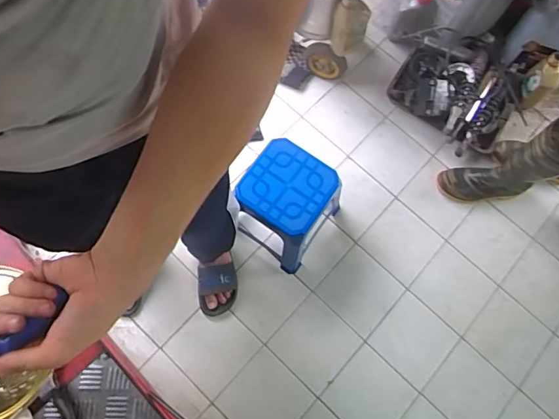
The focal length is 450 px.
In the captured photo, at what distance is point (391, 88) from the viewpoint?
1401 millimetres

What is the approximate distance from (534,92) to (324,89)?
600 millimetres

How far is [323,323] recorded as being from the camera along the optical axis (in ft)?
3.954

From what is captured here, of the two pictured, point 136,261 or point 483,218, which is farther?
point 483,218

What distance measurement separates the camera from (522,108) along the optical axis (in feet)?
4.062

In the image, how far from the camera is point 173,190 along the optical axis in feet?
1.187

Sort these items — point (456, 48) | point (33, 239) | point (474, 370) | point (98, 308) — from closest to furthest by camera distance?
point (98, 308), point (33, 239), point (474, 370), point (456, 48)

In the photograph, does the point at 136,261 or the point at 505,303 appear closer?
the point at 136,261

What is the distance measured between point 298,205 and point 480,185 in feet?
1.837

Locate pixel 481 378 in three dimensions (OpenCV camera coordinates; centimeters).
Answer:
(51.2, 42.7, 114.9)

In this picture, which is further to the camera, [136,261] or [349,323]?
[349,323]

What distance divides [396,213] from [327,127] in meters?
0.345

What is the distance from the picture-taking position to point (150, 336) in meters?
1.193

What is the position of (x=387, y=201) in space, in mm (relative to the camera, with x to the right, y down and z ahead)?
(317, -24, 1324)

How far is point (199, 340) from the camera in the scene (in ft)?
3.909

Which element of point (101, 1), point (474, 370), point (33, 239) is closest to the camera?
point (101, 1)

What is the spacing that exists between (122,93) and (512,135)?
1297 mm

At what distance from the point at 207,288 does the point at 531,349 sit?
851 millimetres

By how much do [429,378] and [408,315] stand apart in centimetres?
16.1

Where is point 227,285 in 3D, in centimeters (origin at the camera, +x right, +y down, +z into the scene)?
(-13.9, 20.4, 121.4)

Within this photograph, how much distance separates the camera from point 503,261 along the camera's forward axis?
4.020 feet

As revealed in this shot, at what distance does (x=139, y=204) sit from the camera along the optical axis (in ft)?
1.230

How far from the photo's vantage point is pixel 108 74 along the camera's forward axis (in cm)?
35.0
